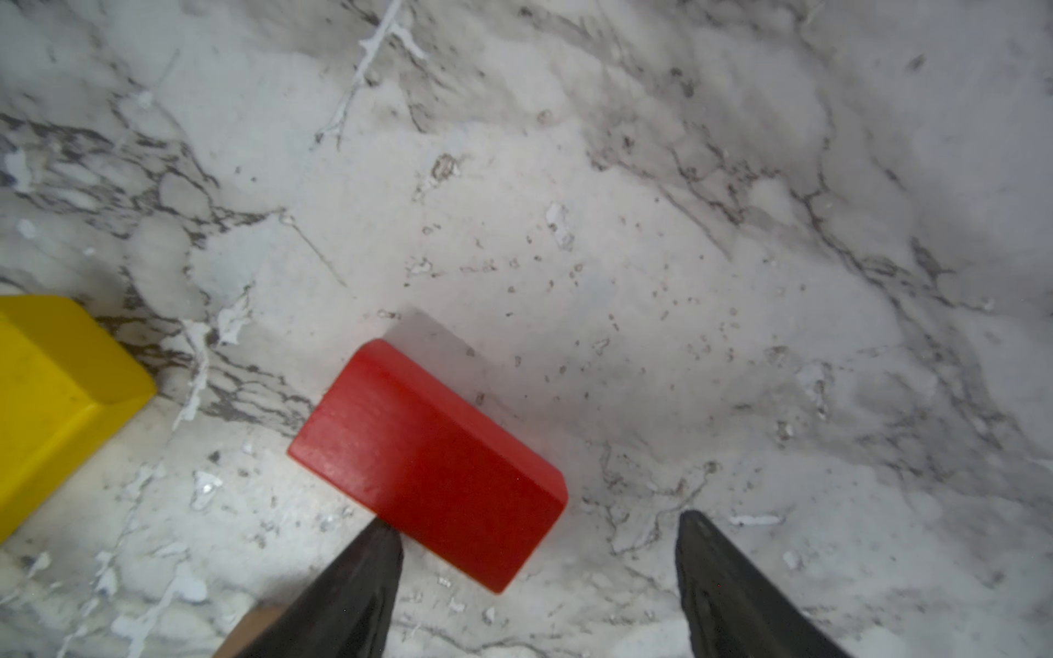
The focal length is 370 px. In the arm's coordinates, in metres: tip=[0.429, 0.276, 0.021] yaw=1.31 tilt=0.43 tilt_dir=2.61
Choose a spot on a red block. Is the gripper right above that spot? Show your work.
Red block: at (403, 446)
Spot straight below the gripper: (531, 537)
Error right in the image ≈ -0.030 m
Error up in the image ≈ 0.025 m
Image right, in the arm's axes = (cos(yaw), sin(yaw)) = (cos(1.31), sin(1.31)) = (0.258, 0.966)
Image up, in the arm's axes = (-sin(yaw), cos(yaw)) = (-0.966, 0.258)
Move = error right × image right + error up × image up = -0.030 × (0.258, 0.966) + 0.025 × (-0.966, 0.258) = (-0.032, -0.023) m
New position = tip + move = (0.429, 0.276) + (-0.032, -0.023) = (0.397, 0.253) m
Distance to move = √((-0.032)² + (-0.023)²) = 0.039 m
Lined up (within 0.02 m)? 0.039 ≥ 0.02, so no
